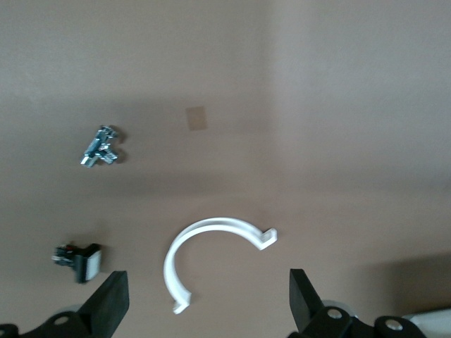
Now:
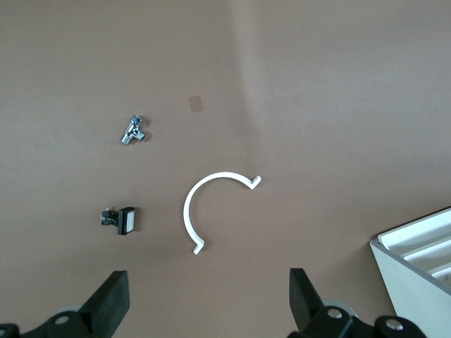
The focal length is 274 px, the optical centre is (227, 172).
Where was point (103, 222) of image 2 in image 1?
[56, 262]
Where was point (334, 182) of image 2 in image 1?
[373, 247]
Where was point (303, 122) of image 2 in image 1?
[350, 165]
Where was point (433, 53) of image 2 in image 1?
out of view
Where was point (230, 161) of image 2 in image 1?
[237, 205]
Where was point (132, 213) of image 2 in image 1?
[95, 257]
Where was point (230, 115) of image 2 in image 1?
[246, 141]
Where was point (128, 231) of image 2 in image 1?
[89, 278]
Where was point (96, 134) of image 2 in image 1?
[45, 144]
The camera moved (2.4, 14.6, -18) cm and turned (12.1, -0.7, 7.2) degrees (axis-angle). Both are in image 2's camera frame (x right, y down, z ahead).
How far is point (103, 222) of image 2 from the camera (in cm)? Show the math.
Match in image 1: (56, 262)
Lens distortion: small
Without the rotation = (56, 262) rotated by (-12.1, 0.7, -7.2) degrees = (60, 355)
Parallax in y = 355 - 222 = 133 px
Pixels from centre = 355 - 172 = 183 px
Depth = (focal length · move down - pixels from centre · move ahead) / parallax = (274 · 14.6 - 183 · (-18)) / 133 = (4000.4 - (-3294)) / 133 = 7294.4 / 133 = 54.8 cm
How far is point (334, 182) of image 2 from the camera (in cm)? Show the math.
Match in image 1: (373, 247)
Lens distortion: small
Without the rotation = (373, 247) rotated by (-12.1, 0.7, -7.2) degrees = (402, 293)
Parallax in y = 293 - 182 = 111 px
Pixels from centre = 293 - 172 = 121 px
Depth = (focal length · move down - pixels from centre · move ahead) / parallax = (274 · 14.6 - 121 · (-18)) / 111 = (4000.4 - (-2178)) / 111 = 6178.4 / 111 = 55.7 cm
